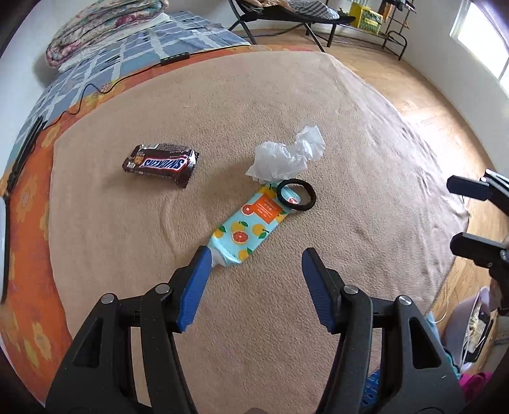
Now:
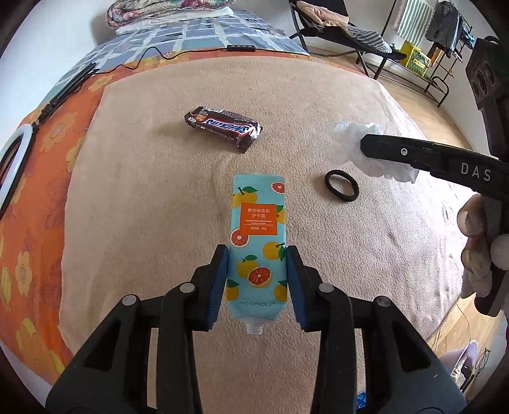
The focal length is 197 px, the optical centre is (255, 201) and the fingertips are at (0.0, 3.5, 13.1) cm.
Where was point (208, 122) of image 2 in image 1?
[146, 163]
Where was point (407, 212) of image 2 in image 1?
[375, 197]
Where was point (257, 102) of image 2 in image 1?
[193, 120]
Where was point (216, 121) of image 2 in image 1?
[153, 159]
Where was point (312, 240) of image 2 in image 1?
[268, 263]
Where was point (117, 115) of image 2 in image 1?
[70, 171]
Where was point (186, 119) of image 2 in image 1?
[125, 167]
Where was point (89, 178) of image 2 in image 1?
[63, 242]
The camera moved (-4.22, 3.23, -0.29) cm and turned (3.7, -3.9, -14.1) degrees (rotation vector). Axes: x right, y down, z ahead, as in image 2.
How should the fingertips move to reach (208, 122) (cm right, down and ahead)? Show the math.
In image 1: (146, 163)
Lens distortion: too large to triangulate
Depth by eye: about 20.3 cm
Right of the camera: about -5.2 cm
Down from the camera: about -8.8 cm
From the fingertips = (right, down, depth) - fingertips = (-5.2, -8.8, 20.3) - (0.0, 3.5, 13.1) = (-5.2, -12.3, 7.2) cm
Between the fingers? no
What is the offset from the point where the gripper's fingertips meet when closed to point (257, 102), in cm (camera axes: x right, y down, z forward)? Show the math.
In image 1: (193, 120)
Lens distortion: too large to triangulate
Depth by eye: about 24.6 cm
Right of the camera: about 0.3 cm
Down from the camera: about -13.7 cm
From the fingertips = (right, down, depth) - fingertips = (0.3, -13.7, 24.6) - (0.0, 3.5, 13.1) = (0.3, -17.2, 11.5) cm
Between the fingers? no
